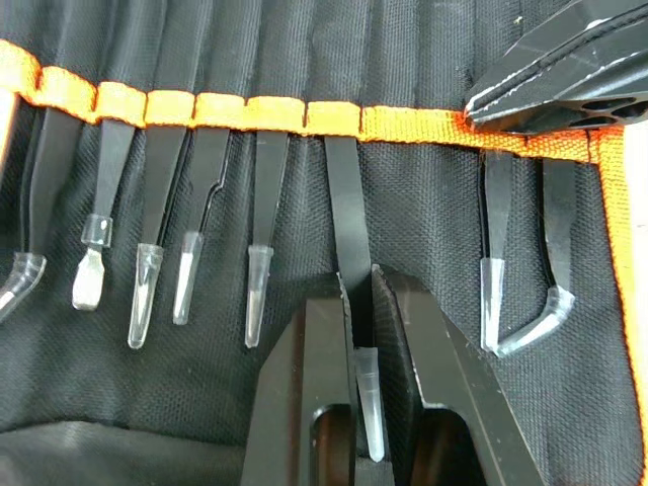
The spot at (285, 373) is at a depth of 6.5 cm.
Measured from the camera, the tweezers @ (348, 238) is 10.1 cm away.
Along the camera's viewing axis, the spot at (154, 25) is 12.1 cm out.
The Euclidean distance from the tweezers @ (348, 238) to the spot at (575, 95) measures 6.3 cm.
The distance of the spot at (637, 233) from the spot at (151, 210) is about 13.0 cm.
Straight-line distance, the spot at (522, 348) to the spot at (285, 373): 6.4 cm.
